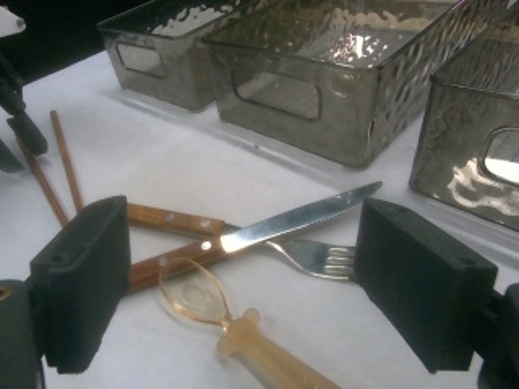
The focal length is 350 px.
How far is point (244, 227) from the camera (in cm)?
23.4
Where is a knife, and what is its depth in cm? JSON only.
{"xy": [206, 250], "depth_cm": 21.0}
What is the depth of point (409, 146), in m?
0.260
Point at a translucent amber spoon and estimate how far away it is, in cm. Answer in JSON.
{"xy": [192, 289], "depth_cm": 20.5}
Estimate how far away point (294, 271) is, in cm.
20.2
